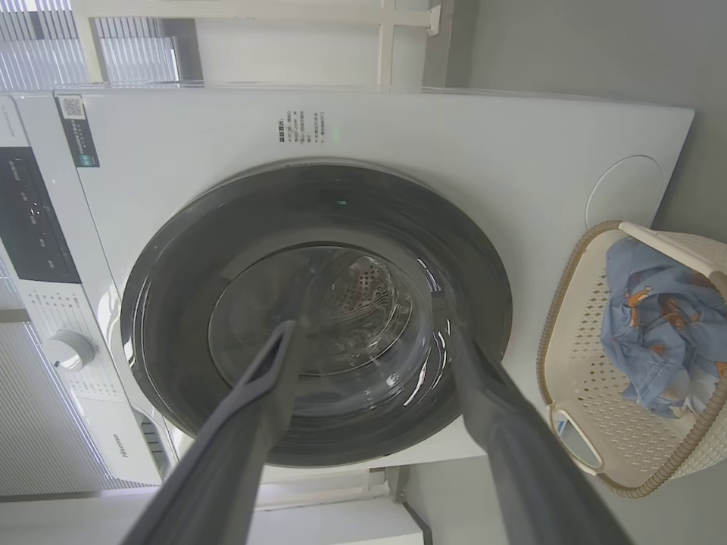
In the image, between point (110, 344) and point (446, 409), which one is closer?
point (110, 344)

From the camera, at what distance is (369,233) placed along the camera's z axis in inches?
15.16

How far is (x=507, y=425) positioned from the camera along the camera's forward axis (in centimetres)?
6.8

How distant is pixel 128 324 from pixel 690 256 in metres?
0.53

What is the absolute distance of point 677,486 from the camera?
449mm

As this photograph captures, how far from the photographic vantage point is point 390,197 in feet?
1.17

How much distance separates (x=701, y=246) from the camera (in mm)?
338

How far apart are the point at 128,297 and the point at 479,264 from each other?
0.36 m

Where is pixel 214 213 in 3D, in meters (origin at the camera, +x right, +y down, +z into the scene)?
(-0.134, -0.052, 0.333)

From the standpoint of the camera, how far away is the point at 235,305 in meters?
0.45

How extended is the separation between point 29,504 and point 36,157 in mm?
2256

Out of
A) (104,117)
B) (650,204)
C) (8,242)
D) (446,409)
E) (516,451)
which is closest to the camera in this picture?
(516,451)

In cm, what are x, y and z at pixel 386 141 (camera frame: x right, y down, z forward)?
(2.3, -13.1, 37.2)

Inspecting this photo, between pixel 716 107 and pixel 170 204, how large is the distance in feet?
1.95

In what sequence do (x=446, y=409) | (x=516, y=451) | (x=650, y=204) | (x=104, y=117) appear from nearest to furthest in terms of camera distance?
(x=516, y=451), (x=104, y=117), (x=650, y=204), (x=446, y=409)

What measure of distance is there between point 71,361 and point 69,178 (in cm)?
22.7

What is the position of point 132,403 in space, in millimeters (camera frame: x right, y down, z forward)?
(-313, 178, 498)

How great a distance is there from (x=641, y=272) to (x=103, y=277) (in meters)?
0.56

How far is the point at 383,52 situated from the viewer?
3.364 ft

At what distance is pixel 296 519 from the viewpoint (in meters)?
1.64

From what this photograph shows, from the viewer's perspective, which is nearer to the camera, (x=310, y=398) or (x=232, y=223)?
(x=232, y=223)

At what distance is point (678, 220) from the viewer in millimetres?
440

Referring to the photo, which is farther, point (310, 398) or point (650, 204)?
point (310, 398)
